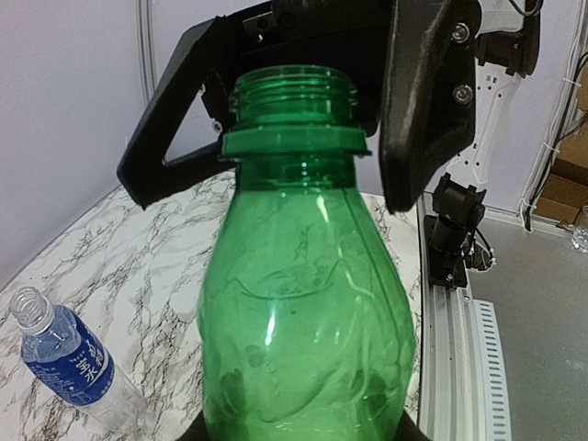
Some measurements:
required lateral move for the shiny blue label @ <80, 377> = left
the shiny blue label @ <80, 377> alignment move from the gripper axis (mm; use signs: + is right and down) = -171, 94
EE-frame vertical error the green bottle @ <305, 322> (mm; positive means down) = -52
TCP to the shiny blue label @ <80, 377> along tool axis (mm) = 52
